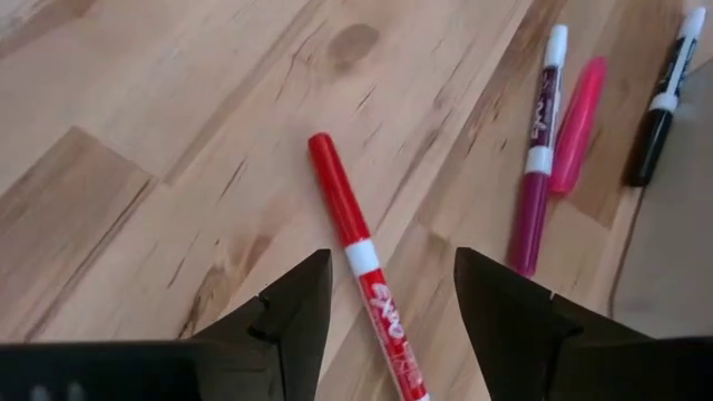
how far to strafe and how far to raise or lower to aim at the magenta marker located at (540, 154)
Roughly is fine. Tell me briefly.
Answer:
The offset is 3 in right and 1 in up.
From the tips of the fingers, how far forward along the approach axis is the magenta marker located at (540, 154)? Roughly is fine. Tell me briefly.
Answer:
3 in from the fingertips.
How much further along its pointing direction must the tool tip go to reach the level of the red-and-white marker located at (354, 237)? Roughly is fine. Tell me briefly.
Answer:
Roughly 1 in.
